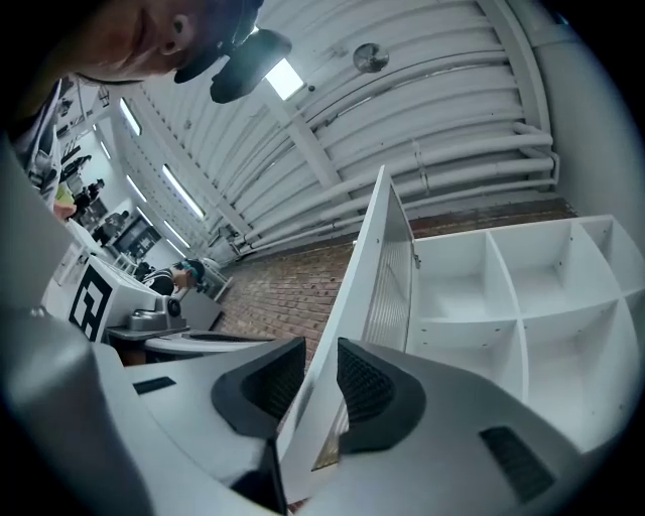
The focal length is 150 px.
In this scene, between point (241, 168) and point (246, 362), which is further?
point (241, 168)

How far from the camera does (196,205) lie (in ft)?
6.93

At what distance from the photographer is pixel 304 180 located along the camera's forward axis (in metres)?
1.61

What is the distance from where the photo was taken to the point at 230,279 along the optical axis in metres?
2.32

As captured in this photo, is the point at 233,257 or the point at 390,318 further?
the point at 233,257

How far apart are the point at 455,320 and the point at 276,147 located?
6.385 feet

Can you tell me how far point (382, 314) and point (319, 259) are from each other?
123.7 centimetres

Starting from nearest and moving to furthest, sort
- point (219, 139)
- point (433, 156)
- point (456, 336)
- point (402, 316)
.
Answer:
point (402, 316), point (456, 336), point (433, 156), point (219, 139)

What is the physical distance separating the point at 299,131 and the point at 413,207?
3.650ft

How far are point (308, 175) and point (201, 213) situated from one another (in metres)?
2.10

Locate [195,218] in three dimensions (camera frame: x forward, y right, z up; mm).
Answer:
(3147, -3268, 1128)

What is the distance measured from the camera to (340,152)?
1250 mm

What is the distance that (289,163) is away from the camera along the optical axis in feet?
4.94

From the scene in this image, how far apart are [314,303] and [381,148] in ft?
4.60

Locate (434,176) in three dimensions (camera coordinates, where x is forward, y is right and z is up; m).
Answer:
(0.794, 0.745, 0.566)

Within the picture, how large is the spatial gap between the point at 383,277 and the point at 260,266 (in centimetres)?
218.4

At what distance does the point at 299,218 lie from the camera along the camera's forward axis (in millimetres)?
1788

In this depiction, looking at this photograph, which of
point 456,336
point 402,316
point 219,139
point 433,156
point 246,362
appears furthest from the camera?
point 219,139

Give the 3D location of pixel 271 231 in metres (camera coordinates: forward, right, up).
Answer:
(2.073, -0.722, 0.437)

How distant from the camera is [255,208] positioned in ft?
7.35

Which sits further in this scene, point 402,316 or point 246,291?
point 246,291

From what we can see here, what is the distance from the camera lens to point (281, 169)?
159.0 cm

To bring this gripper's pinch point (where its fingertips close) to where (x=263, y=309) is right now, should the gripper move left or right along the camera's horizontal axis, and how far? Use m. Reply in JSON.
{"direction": "left", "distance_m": 0.542}

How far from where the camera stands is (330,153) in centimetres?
128.9

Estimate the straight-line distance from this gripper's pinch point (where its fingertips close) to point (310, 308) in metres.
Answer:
0.97

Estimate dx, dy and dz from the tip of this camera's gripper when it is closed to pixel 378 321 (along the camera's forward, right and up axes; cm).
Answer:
(6.7, 7.6, -2.1)

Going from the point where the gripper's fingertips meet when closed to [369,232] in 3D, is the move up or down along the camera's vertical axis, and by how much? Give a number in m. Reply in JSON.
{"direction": "up", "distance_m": 0.095}
